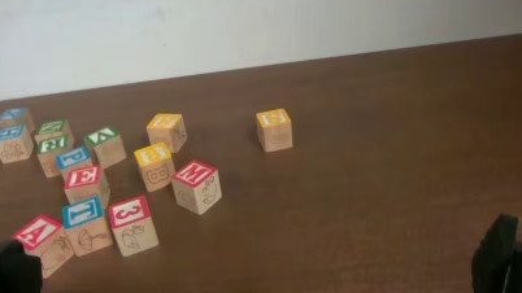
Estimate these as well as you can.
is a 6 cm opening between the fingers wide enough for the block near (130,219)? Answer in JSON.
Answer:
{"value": true}
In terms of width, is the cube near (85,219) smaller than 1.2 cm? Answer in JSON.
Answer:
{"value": false}
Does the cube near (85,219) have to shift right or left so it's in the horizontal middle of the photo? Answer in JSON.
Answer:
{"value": "right"}
